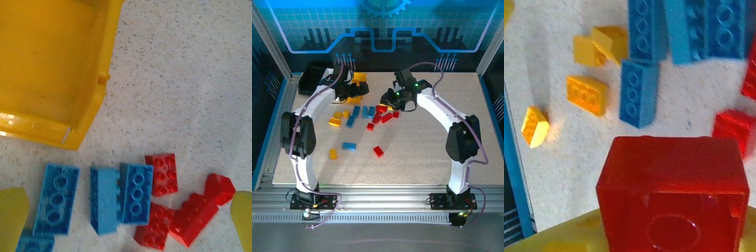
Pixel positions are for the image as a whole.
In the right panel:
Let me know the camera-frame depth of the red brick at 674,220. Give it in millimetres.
79
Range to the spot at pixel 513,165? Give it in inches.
27.6
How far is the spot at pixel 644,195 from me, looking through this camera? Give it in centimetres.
7.6
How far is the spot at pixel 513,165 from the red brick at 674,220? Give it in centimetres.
67.4
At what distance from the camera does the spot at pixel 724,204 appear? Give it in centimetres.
7.4
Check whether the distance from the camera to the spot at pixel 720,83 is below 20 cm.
No
